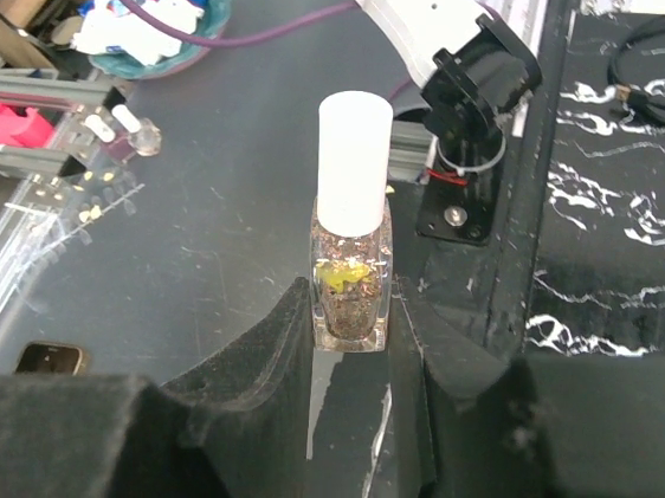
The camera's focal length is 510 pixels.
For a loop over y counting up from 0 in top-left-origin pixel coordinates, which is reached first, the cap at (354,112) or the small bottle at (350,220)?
the cap

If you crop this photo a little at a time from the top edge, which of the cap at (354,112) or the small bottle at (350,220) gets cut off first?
the cap

